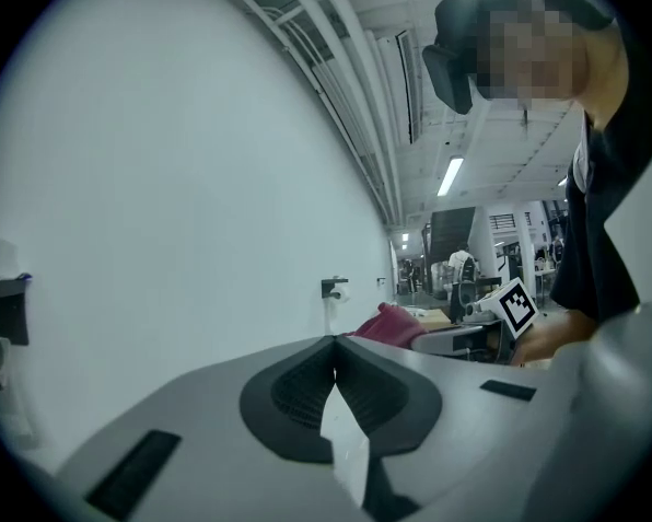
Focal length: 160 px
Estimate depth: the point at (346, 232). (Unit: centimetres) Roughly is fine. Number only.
131

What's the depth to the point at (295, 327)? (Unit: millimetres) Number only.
636

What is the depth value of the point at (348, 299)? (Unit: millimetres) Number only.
869

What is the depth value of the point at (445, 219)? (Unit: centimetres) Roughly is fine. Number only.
391

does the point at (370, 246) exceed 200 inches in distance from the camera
no

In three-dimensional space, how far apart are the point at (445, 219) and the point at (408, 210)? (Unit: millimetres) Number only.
1213

